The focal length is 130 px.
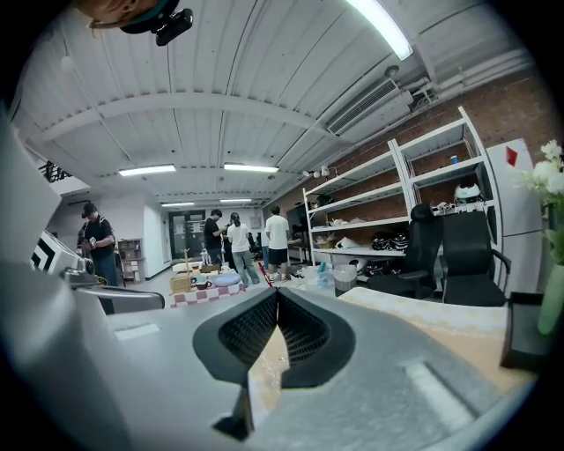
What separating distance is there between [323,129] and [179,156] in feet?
9.670

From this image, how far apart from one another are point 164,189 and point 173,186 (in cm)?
45.5

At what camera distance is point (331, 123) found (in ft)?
5.921

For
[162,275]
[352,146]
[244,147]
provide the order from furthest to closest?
1. [162,275]
2. [244,147]
3. [352,146]

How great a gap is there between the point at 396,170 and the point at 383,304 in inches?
93.86

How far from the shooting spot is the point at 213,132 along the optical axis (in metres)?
1.948

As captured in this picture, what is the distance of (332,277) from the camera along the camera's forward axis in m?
2.238

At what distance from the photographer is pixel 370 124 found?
5.259 ft

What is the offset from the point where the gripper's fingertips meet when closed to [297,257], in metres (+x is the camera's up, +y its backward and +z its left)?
(-1.136, -4.221, -0.619)

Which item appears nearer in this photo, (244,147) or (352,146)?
(352,146)

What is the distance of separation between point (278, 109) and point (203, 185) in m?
3.476

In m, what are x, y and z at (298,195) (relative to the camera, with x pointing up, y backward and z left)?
(0.884, -4.257, -0.627)

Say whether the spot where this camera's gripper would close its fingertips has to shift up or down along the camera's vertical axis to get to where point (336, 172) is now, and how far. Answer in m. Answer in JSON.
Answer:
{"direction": "up", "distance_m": 0.996}

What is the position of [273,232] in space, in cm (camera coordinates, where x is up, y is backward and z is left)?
(-19.8, -262.3, 10.9)

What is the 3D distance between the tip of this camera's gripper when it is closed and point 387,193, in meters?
2.412

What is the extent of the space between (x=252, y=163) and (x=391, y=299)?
3.566 m

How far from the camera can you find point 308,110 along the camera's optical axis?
5.695 feet

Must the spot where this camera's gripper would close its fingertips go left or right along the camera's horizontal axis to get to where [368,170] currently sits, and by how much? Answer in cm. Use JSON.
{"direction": "right", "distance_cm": 145.4}

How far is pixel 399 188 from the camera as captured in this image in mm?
1377

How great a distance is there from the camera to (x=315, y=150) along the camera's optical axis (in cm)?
291.8

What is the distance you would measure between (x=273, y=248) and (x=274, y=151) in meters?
2.170

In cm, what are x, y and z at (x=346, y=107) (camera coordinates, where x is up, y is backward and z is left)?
(184.3, -159.1, -108.2)

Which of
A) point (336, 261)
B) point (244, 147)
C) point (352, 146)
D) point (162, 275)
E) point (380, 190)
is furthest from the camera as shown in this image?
point (162, 275)

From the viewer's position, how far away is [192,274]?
1123 millimetres

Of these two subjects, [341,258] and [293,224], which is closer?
[341,258]

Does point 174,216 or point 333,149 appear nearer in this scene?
point 333,149

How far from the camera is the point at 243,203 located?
17.816 ft
